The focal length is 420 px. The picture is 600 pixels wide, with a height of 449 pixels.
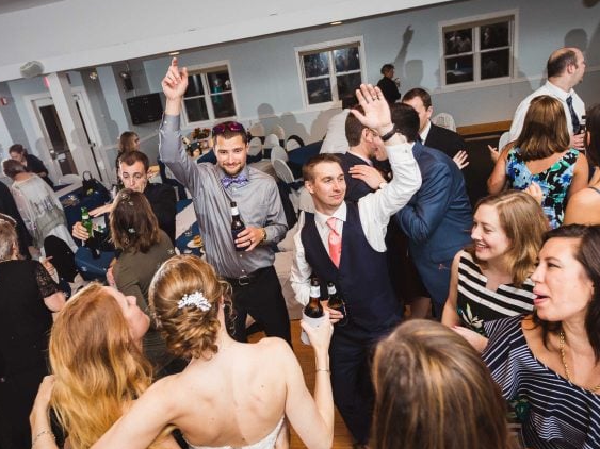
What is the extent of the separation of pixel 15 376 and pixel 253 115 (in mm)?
10042

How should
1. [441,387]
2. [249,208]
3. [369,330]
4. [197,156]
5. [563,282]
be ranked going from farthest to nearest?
[197,156], [249,208], [369,330], [563,282], [441,387]

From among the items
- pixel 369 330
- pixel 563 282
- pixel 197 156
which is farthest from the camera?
pixel 197 156

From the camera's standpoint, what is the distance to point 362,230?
2.17 meters

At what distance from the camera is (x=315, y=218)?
2218 mm

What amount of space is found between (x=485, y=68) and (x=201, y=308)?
1075 centimetres

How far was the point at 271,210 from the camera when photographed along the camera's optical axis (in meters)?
2.80

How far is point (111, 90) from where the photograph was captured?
1041 cm

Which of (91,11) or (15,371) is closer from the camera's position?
(15,371)

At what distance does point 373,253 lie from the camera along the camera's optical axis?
2165 millimetres

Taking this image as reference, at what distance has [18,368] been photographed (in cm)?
247

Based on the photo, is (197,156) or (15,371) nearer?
(15,371)

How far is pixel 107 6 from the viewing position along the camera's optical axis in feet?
16.9

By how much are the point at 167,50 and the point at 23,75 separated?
6.93 ft

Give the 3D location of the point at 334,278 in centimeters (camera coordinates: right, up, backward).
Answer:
(18, -28, -216)

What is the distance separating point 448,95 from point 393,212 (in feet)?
30.2

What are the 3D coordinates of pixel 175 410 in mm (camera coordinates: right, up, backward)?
(-375, -560, -1281)

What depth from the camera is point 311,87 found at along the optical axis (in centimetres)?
1139

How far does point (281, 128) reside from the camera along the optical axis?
36.8ft

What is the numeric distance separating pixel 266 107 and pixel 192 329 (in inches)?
428

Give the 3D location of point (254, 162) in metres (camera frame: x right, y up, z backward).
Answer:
(-0.93, 1.27, -8.73)

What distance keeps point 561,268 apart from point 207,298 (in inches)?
43.7

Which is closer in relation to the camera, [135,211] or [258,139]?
[135,211]
